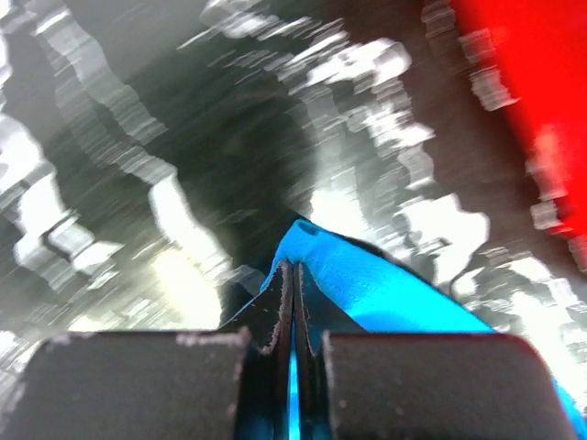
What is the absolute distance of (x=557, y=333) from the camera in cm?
17.9

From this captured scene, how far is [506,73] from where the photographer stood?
141 millimetres

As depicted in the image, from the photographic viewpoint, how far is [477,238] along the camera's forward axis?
0.524 ft

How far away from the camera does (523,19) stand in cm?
12.7

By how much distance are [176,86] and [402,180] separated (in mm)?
95

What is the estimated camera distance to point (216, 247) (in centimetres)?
14.8

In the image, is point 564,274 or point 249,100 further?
point 564,274

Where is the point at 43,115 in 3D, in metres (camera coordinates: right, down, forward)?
(-0.091, -0.039, 0.128)

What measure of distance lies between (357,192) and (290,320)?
74 millimetres

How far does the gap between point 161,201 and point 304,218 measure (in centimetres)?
5.7

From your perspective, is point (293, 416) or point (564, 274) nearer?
point (293, 416)

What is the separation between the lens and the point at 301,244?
0.149m

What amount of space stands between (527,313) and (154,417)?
0.192 meters

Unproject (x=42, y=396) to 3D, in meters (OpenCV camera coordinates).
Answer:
(-0.022, 0.015, 0.031)

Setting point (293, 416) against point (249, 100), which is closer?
point (293, 416)

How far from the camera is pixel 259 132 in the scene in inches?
5.42

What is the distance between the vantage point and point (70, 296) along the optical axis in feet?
0.480

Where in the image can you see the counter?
[111, 183]
